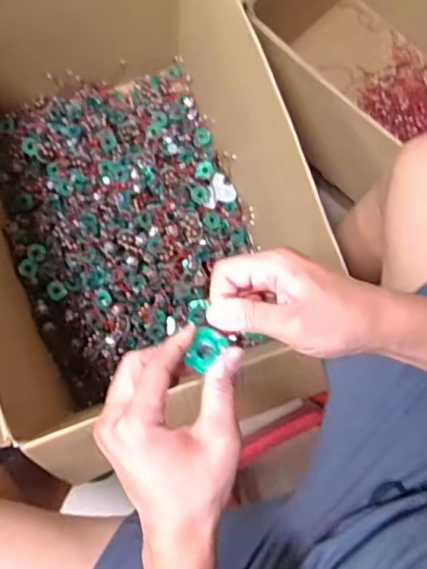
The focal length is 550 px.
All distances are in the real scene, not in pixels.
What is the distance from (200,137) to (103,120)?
204 mm

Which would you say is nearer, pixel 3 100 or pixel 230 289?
pixel 230 289

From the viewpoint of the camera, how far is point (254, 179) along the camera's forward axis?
0.967 m

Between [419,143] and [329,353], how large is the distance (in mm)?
367

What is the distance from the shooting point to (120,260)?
1.006 meters

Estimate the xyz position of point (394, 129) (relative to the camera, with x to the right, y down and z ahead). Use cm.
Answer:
(38.0, -32.8, 115.9)

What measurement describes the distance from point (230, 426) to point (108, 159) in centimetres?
80.4

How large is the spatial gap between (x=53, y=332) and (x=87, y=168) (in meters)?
0.323

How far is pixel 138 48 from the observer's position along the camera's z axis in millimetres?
1090

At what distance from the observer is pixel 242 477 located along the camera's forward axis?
108.8cm

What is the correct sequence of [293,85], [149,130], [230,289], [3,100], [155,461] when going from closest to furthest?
[155,461] < [230,289] < [293,85] < [3,100] < [149,130]

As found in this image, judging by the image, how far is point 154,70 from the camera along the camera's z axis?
3.794ft

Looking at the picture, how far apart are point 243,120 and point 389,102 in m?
0.464

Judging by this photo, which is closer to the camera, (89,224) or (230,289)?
(230,289)

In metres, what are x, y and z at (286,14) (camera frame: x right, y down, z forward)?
(0.131, -0.492, 0.969)

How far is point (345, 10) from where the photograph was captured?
122.4 cm

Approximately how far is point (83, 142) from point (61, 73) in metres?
0.139

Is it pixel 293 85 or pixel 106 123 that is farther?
pixel 106 123

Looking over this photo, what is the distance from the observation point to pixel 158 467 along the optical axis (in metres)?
0.337

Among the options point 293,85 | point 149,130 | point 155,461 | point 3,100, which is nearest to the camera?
point 155,461

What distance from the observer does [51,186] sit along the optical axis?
1.040 meters

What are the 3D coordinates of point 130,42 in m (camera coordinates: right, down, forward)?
(-0.169, -0.489, 1.066)

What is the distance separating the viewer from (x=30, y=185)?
1048mm
